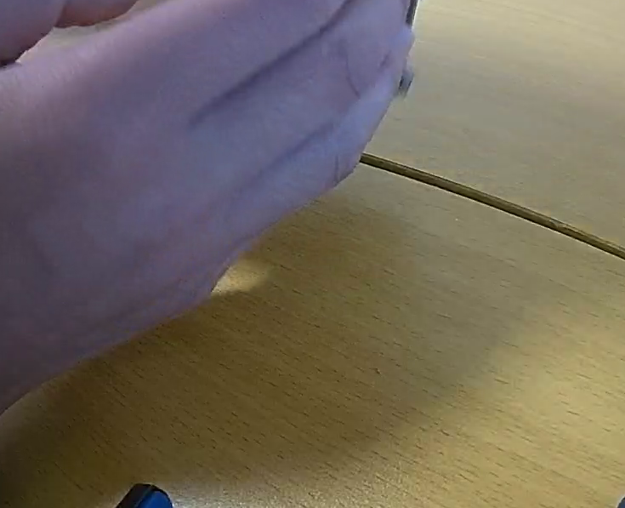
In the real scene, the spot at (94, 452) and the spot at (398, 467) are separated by 82 millimetres, point to point.
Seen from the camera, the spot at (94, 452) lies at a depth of 127 millimetres.
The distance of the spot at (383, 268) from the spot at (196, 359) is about 63 millimetres.
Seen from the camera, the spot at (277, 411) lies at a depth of 130 millimetres.
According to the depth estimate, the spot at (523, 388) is 125 millimetres from the camera.
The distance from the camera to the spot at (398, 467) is 115 millimetres.
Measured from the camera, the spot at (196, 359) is 145 millimetres away.
